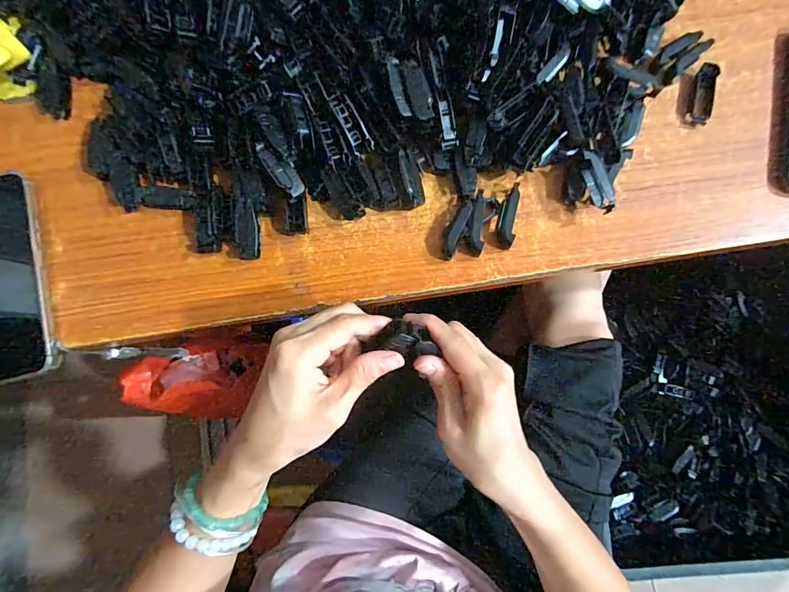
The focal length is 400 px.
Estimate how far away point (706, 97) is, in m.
0.36
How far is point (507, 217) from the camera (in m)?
0.33
